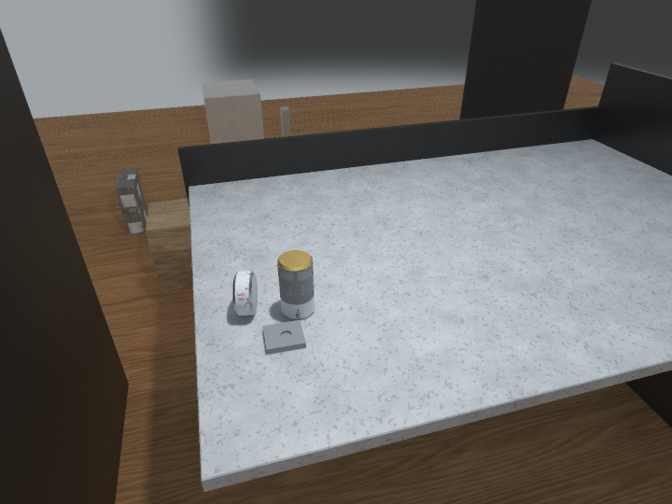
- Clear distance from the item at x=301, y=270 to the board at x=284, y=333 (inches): 0.4 inches
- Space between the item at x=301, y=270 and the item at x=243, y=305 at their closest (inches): 1.9 inches
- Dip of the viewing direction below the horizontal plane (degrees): 33°
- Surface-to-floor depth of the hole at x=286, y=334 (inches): 0.2 inches
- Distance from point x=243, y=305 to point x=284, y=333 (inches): 3.6 inches
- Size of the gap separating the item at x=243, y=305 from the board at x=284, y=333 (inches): 1.3 inches
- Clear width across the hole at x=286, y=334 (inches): 0.8 inches
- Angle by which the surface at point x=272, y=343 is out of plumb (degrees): 89°
